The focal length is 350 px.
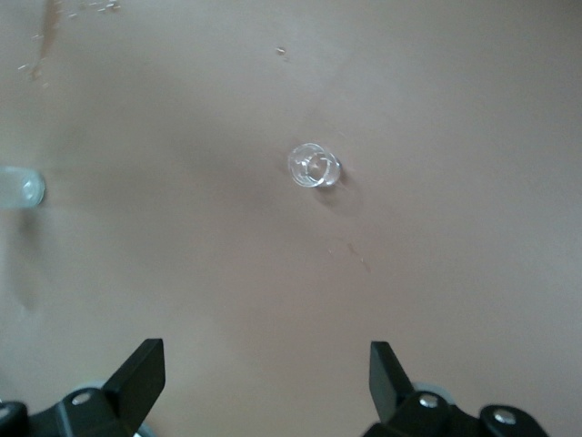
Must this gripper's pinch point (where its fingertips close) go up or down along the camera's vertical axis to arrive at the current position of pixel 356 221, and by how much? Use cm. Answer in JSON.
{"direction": "up", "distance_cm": 5.8}

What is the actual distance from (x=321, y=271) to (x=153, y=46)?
0.42m

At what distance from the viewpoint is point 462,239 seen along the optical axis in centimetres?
39.4

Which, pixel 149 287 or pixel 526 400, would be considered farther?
pixel 149 287

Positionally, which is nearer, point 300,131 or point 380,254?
point 380,254

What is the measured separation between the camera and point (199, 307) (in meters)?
0.53

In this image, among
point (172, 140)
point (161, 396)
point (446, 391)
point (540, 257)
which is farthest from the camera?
point (161, 396)

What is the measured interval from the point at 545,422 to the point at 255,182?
0.43 meters

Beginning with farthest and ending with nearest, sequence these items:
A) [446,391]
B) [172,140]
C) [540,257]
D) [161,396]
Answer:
1. [161,396]
2. [172,140]
3. [446,391]
4. [540,257]

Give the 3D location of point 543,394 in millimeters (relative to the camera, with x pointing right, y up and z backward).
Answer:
(268, -187, -374)

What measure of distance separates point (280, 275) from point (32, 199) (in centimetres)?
48.9

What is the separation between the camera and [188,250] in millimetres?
532

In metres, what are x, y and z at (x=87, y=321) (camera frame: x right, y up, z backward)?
(-0.366, -0.181, -0.621)

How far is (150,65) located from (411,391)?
577 mm

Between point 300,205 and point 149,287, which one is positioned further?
point 149,287

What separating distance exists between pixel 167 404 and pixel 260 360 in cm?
19.7

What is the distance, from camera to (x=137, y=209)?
0.56 metres

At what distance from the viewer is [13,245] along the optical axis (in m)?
0.68

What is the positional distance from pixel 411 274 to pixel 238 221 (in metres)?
0.24

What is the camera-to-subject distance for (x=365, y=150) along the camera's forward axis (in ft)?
1.40

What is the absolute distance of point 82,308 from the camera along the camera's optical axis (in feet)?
2.05

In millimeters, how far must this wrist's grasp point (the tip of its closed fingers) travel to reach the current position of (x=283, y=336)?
334

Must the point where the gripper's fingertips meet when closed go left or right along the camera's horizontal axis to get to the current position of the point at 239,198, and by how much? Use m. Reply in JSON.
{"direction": "left", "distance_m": 0.064}

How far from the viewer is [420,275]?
412mm

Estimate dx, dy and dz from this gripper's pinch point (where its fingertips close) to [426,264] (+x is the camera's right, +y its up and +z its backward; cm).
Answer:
(16.6, 0.8, -24.5)

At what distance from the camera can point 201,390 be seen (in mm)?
538

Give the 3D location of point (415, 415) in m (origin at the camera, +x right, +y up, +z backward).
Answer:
(0.034, -0.055, -0.098)
